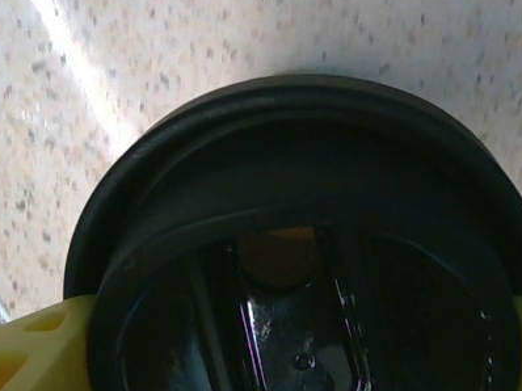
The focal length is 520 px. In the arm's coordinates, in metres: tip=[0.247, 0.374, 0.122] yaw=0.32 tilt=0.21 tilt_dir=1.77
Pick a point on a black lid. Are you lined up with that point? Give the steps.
Black lid: at (302, 327)
Spot straight below the gripper: (304, 325)
Offset right in the picture ≈ -0.001 m
Offset up in the picture ≈ 0.004 m
Picture right, in the arm's axes = (cos(yaw), sin(yaw)) = (cos(0.32), sin(0.32)) = (0.949, 0.315)
Picture up, in the arm's axes = (-sin(yaw), cos(yaw)) = (-0.315, 0.949)
Move = offset right · picture right + offset up · picture up = -0.001 · (0.949, 0.315) + 0.004 · (-0.315, 0.949) = (-0.002, 0.003) m
Goal = tip + move = (0.247, 0.374) + (-0.002, 0.003) = (0.245, 0.377) m
Distance to move = √((-0.002)² + 0.003²) = 0.004 m
Lined up (within 0.02 m)? 0.004 < 0.02, so yes
